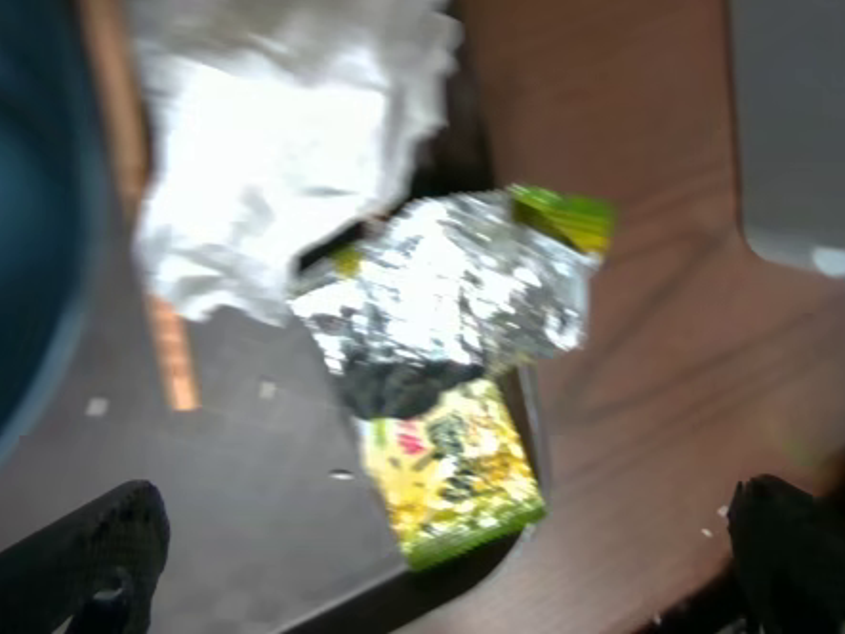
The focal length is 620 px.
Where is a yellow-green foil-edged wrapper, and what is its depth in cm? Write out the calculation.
Location: (443, 459)
Edge pixels: (384, 499), (520, 443)
Size in pixels = sqrt((520 - 384)^2 + (499 - 443)^2) = 147 px
Actual size: about 5.3 cm
Distance from the camera = focal length * actual size / size in pixels = 620 * 5.3 / 147 = 22.4 cm
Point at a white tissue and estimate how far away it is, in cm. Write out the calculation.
Location: (296, 41)
Edge pixels: (155, 135), (428, 135)
Size in pixels = 428 - 155 = 273 px
Actual size: about 6.6 cm
Distance from the camera = focal length * actual size / size in pixels = 620 * 6.6 / 273 = 15.0 cm
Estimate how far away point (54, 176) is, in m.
0.13
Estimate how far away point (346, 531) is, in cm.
22.7
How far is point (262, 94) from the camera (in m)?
0.15
